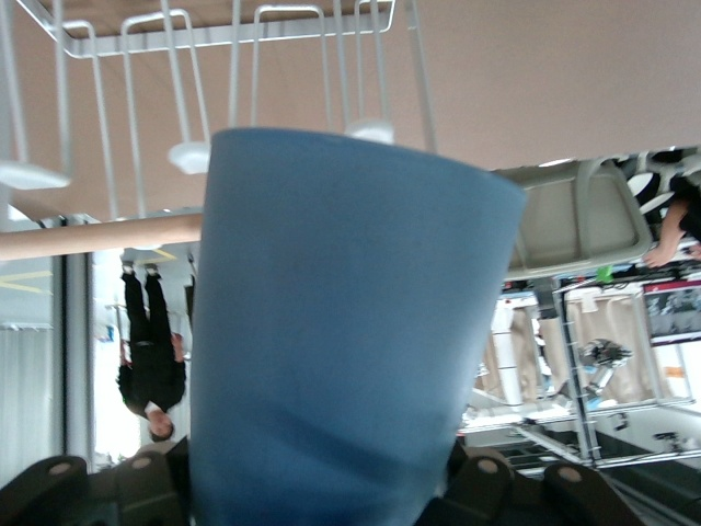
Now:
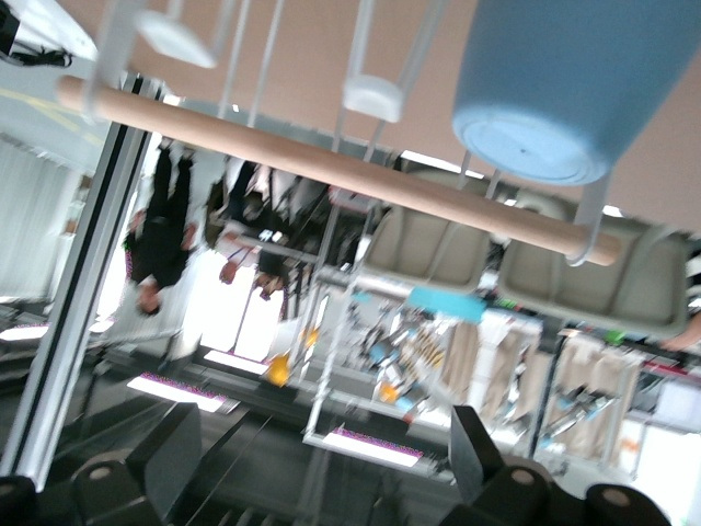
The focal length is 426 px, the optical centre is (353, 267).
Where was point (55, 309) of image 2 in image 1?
hidden
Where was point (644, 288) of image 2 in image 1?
[601, 221]
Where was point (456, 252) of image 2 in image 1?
hidden
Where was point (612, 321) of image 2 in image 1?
[586, 263]
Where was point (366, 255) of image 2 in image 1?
hidden
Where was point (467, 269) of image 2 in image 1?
hidden
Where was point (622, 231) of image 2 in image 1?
[559, 179]
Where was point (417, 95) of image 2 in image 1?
hidden
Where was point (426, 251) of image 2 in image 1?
hidden
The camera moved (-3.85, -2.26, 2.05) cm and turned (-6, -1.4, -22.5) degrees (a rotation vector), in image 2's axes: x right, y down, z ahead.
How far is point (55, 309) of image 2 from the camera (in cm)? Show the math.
Same point in image 1: hidden, so can't triangulate
Estimated depth ≈ 53.8 cm
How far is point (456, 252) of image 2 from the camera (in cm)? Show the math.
Same point in image 1: hidden, so can't triangulate
Estimated depth ≈ 142.2 cm
